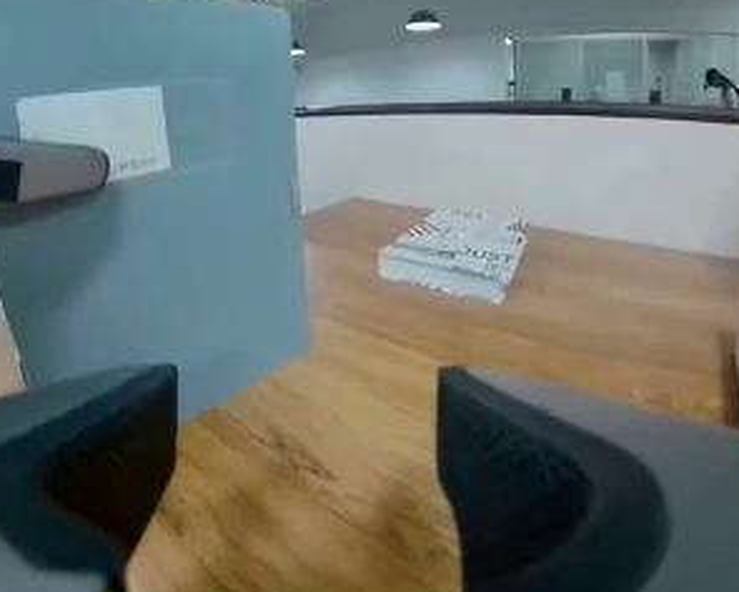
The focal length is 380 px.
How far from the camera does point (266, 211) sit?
288mm

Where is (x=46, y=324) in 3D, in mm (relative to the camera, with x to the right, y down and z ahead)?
(-184, 29, 178)

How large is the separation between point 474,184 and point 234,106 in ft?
2.055

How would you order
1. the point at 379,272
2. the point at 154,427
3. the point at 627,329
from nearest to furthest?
1. the point at 154,427
2. the point at 627,329
3. the point at 379,272

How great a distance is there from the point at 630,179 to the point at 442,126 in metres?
0.379

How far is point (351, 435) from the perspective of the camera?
0.972ft

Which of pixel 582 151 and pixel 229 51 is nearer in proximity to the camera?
pixel 229 51

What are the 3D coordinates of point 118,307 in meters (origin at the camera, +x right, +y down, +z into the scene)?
(-0.157, 0.015, 0.212)

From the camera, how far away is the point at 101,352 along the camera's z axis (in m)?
0.214

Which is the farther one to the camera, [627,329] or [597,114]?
[597,114]

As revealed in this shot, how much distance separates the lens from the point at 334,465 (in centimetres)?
27.1

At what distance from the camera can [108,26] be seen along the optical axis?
0.142 metres

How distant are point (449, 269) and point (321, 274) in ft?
0.579

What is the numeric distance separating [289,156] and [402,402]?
22.6 centimetres

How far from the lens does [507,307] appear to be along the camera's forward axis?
46.6 cm

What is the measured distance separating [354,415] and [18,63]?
330 millimetres

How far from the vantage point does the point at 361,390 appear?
0.342 metres

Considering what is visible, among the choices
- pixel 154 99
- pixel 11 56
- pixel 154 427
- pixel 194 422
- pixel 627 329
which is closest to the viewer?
pixel 154 427

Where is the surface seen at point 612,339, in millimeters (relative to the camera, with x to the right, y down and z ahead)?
(262, 59, 398)

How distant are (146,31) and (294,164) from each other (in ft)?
0.525

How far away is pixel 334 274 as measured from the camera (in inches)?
21.32

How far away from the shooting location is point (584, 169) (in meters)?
0.636

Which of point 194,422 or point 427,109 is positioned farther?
point 427,109
